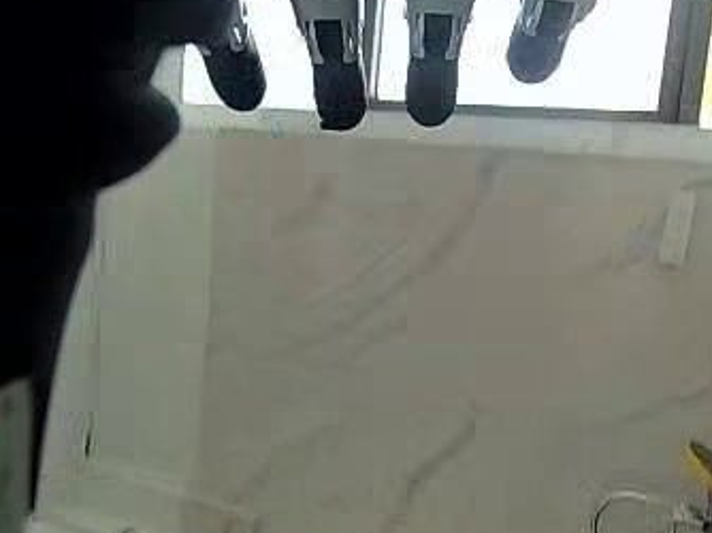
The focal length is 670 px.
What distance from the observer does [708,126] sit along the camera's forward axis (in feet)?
6.13

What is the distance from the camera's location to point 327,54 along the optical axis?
166 millimetres

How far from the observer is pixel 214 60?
168mm

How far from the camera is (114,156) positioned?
70 mm

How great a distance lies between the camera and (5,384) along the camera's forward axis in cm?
6.7

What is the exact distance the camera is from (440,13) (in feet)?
0.47

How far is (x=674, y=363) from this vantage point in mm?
1966
